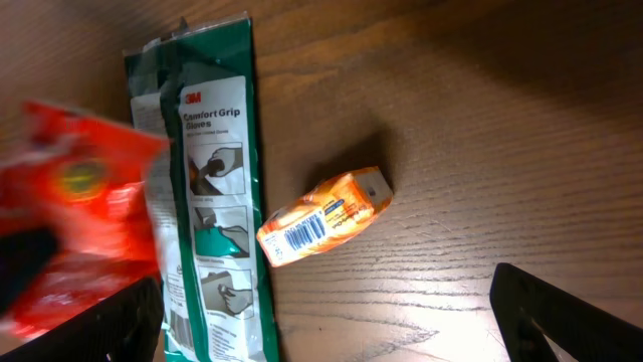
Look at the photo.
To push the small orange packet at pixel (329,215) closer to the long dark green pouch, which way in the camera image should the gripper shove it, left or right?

left

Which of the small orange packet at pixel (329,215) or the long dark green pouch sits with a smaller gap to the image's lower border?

the small orange packet

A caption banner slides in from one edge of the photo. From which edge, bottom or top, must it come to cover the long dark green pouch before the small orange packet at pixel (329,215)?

top

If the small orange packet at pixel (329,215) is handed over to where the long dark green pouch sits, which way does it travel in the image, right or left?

left

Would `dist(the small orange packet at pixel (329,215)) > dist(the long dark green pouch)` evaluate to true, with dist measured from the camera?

no

